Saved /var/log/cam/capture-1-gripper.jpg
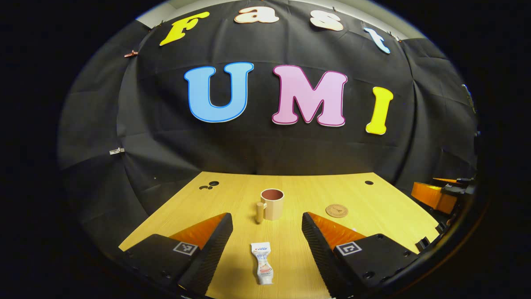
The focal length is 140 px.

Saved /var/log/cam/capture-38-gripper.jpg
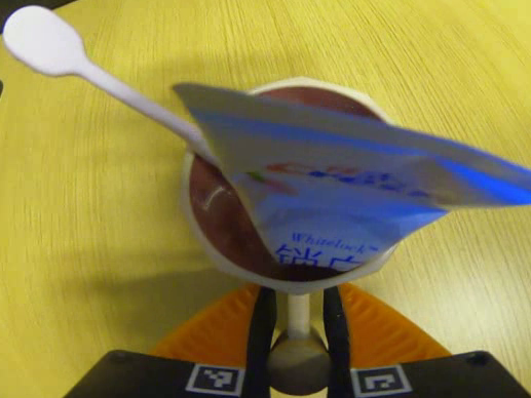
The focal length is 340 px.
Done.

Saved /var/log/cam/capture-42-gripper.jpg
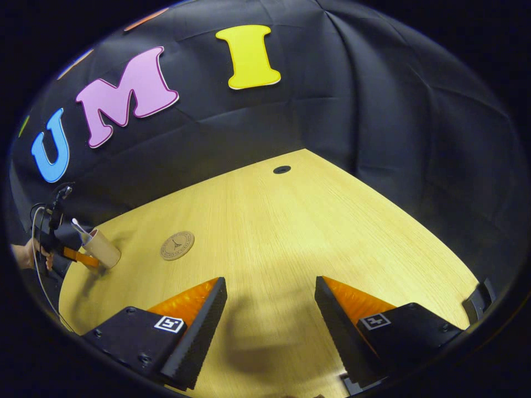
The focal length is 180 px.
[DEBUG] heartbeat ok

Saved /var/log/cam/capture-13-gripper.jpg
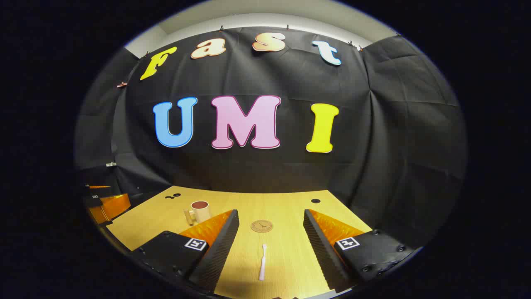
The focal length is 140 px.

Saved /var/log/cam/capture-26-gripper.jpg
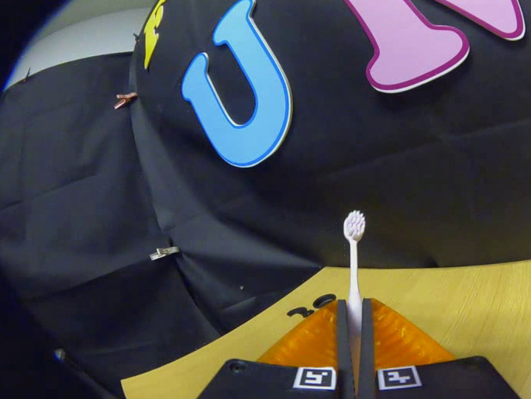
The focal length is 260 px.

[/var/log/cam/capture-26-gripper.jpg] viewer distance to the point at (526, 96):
0.121 m
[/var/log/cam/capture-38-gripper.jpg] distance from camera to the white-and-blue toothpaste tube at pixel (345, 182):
0.051 m
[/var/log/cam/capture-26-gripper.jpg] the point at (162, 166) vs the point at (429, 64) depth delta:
0.624 m
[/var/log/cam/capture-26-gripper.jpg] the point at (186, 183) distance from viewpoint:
0.783 m
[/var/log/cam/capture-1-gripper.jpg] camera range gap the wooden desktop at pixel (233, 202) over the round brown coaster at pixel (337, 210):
0.080 m
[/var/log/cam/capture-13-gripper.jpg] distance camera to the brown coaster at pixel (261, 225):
0.467 m
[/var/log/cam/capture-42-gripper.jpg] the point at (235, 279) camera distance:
0.231 m
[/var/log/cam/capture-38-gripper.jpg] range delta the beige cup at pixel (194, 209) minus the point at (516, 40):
-0.115 m
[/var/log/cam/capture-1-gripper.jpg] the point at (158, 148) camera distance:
0.627 m
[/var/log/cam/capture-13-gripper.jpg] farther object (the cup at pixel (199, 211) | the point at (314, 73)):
The point at (314, 73)
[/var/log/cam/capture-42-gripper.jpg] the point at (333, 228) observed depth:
0.270 m
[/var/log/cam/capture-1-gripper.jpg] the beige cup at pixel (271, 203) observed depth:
0.399 m
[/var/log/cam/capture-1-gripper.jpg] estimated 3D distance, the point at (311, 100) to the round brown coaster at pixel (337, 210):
0.524 m
